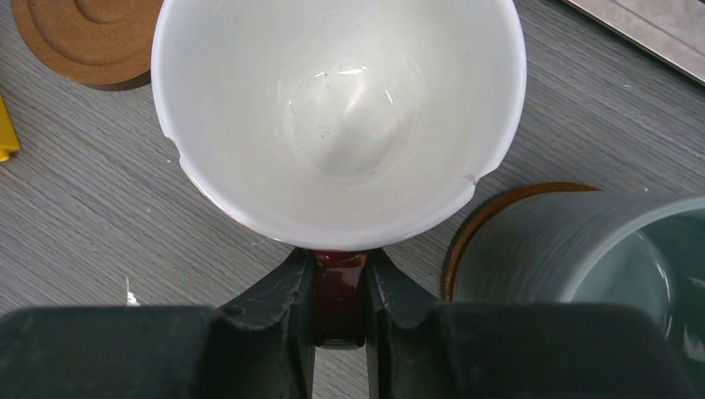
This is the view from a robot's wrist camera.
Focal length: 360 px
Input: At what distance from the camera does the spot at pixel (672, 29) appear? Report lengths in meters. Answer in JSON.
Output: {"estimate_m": 0.181}
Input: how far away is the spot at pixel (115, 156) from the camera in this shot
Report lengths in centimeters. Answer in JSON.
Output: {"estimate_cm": 20.5}
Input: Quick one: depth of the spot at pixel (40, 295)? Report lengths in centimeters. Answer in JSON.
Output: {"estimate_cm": 20.8}
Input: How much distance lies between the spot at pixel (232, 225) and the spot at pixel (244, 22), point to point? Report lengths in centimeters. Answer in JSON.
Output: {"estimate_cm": 11.1}
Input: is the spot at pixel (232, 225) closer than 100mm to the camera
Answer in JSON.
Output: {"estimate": false}
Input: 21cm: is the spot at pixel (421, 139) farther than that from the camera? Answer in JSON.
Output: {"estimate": false}
